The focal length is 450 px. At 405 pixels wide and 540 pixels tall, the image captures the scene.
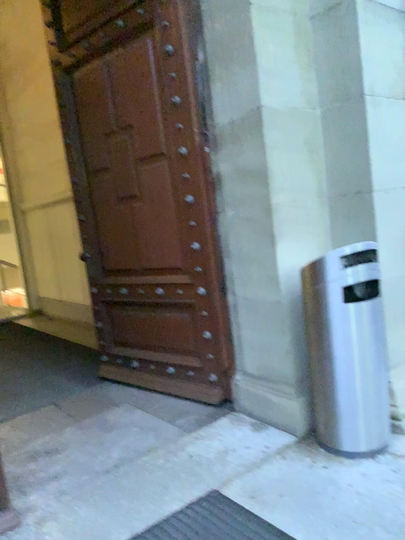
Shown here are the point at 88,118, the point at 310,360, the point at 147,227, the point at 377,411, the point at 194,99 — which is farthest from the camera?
the point at 88,118

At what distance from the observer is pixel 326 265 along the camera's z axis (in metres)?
2.12

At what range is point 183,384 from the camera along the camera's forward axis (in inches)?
127

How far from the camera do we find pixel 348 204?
256cm

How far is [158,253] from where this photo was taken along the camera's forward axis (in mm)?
3221

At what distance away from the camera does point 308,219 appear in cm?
255

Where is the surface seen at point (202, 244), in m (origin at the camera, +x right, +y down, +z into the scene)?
(0.01, -0.13, 2.91)

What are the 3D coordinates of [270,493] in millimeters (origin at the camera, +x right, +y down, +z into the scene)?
(305, 1024, 2002)

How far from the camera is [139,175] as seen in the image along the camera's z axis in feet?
10.5

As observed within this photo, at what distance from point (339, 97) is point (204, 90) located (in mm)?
788

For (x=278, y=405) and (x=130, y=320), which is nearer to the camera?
(x=278, y=405)

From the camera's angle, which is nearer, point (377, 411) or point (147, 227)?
point (377, 411)

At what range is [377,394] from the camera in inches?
86.3

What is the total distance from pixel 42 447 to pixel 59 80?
9.27ft

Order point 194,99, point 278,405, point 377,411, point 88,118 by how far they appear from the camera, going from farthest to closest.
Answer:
point 88,118 → point 194,99 → point 278,405 → point 377,411

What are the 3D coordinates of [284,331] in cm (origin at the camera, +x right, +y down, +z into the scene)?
(46, 37, 249)

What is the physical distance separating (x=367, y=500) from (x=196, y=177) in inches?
77.0

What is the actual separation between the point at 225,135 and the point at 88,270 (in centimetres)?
184

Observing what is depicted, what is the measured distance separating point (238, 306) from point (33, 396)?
1957 millimetres

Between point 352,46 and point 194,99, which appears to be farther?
point 194,99

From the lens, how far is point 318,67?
2.55 m

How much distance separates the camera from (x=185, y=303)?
3129 mm

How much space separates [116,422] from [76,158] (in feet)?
6.83
